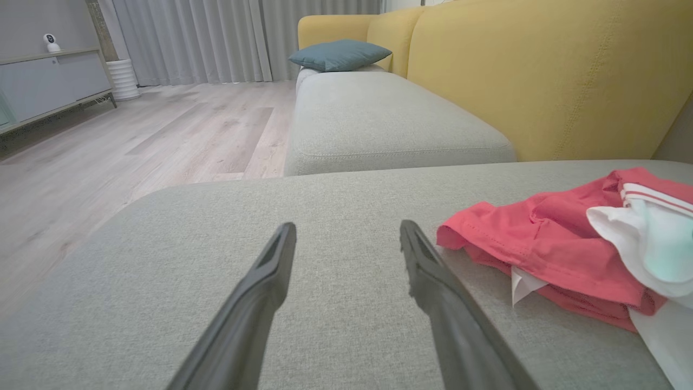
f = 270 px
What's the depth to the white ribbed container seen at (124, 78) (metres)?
2.499
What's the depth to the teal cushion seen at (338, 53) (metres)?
1.515
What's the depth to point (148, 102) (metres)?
2.504
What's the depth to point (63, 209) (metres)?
0.994
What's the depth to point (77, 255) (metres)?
0.285
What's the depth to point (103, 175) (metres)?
1.231
